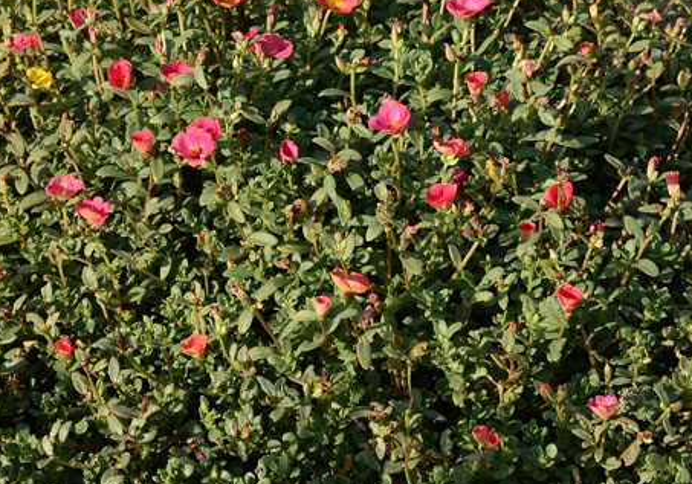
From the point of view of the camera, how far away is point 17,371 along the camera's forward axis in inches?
108

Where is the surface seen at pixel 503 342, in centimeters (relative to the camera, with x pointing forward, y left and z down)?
(258, -36, 23)

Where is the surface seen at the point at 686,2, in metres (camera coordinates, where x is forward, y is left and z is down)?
(4.07, -1.22, -0.86)

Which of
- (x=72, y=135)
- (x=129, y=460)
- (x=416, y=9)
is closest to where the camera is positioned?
(x=129, y=460)

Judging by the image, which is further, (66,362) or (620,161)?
(620,161)

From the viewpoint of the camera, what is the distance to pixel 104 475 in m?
2.53

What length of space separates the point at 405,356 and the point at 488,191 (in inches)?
23.8

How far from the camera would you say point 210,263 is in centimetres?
286

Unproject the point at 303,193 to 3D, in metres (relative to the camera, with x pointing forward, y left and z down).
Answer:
(2.89, 0.11, -0.13)

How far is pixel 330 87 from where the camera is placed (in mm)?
3260

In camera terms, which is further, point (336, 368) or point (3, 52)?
point (3, 52)

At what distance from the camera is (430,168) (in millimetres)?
2960

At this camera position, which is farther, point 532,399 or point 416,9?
point 416,9

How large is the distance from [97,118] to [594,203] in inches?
55.0

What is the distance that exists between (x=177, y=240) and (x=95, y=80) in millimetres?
566

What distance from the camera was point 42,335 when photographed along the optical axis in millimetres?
2772

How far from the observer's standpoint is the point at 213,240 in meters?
2.79

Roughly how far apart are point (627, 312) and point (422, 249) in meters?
0.52

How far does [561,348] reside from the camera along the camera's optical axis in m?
2.67

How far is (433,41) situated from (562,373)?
1061 mm

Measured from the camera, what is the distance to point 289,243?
275 centimetres

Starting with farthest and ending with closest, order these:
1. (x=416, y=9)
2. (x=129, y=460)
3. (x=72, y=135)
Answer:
(x=416, y=9), (x=72, y=135), (x=129, y=460)

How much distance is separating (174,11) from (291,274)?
1035 millimetres
